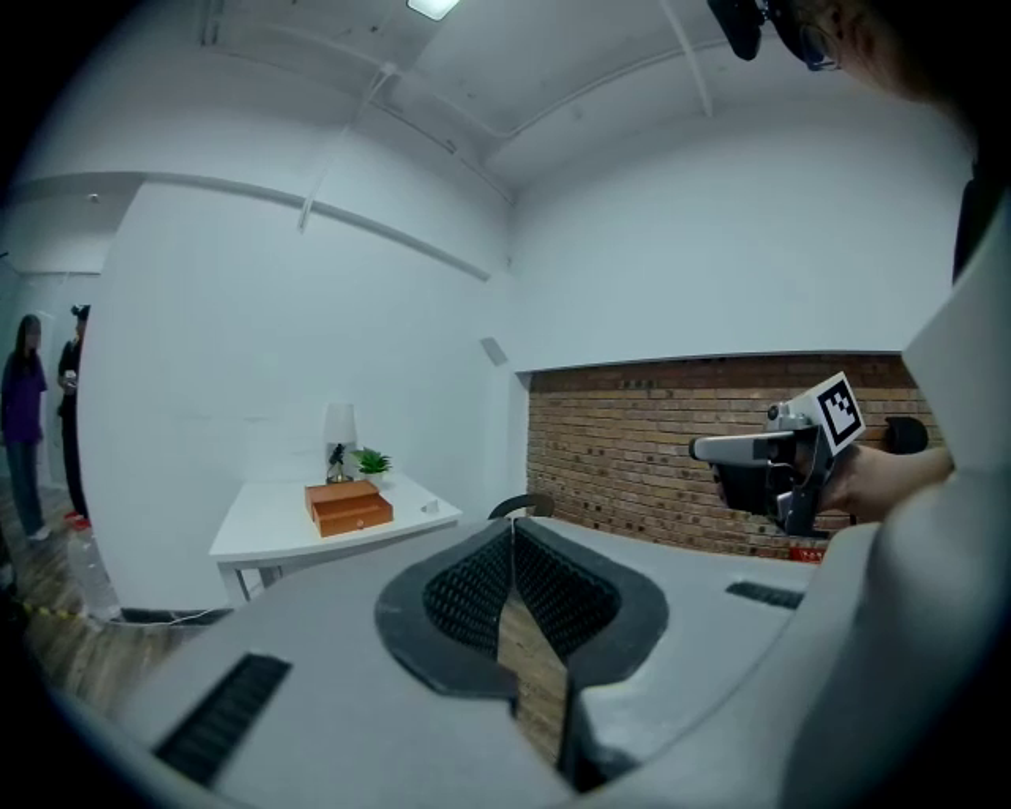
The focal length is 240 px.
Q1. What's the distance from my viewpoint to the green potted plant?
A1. It's about 93.2 cm away.

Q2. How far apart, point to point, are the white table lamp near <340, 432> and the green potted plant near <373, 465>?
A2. Around 21.6 cm.

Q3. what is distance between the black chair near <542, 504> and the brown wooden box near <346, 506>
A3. The distance is about 100.3 cm.

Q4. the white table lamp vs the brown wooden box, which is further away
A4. That would be the white table lamp.

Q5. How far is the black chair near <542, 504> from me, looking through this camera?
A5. It's about 131.1 cm away.

